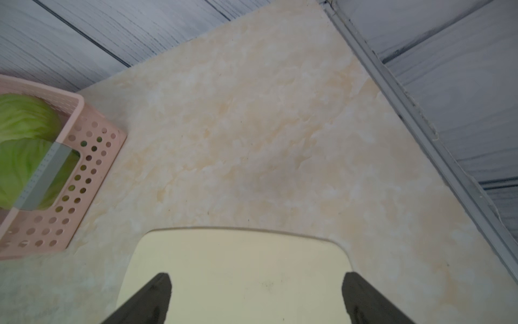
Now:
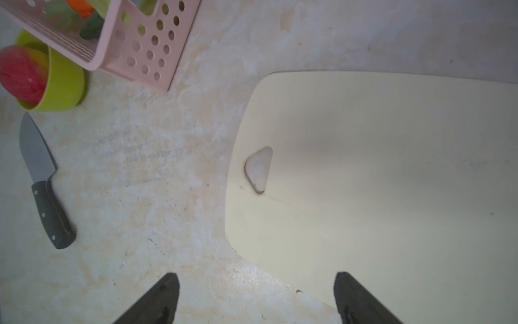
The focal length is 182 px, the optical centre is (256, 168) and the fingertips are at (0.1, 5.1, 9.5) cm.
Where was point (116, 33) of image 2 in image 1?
[10, 230]
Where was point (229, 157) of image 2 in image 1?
[115, 304]
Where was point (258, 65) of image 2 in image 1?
[142, 225]
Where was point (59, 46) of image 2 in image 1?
out of view
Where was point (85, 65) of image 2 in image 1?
out of view
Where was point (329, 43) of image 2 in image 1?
[186, 210]
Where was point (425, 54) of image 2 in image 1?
[236, 216]
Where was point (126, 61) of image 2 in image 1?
[17, 245]
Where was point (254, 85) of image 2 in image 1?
[138, 240]
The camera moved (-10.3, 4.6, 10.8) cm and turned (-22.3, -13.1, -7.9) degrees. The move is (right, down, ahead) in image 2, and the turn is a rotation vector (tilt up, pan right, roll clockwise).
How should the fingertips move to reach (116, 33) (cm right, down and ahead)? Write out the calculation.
Match in image 1: (10, 230)
Lens distortion: small, but non-square pixels can throw off triangulation
Depth ≈ 16.0 cm
Right of the camera ≈ -12.4 cm
Down from the camera ≈ -11.1 cm
From the fingertips = (right, down, depth) - fingertips = (-12.4, -11.1, 16.0) - (0.1, 5.1, 9.5) = (-12.5, -16.2, 6.5) cm
Would the fingertips close on that exact spot? no
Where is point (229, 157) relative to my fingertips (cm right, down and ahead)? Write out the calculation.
Match in image 1: (115, 304)
Lens distortion: small
Without the rotation = (115, 304) rotated by (22.3, 13.1, 7.9) degrees = (179, 194)
Parallax in x = 179 - 229 = -50 px
Pixels from centre = 179 - 256 = -77 px
Depth = (focal length * move right - pixels from centre * move ahead) / parallax = (182 * (-10.3) - (-77) * 10.8) / (-50) = (-1874.6 - (-831.6)) / (-50) = -1043 / (-50) = 20.9 cm
Right of the camera = (x - centre x) * depth / focal length = (229 - 256) * 20.9 / 182 = -3.1 cm
Down from the camera = (y - centre y) * depth / focal length = (157 - 168) * 20.9 / 182 = -1.3 cm
From the fingertips = (right, down, depth) - fingertips = (-3.1, -1.3, 20.9) - (0.1, 5.1, 9.5) = (-3.2, -6.4, 11.4) cm
Would the fingertips close on that exact spot? no
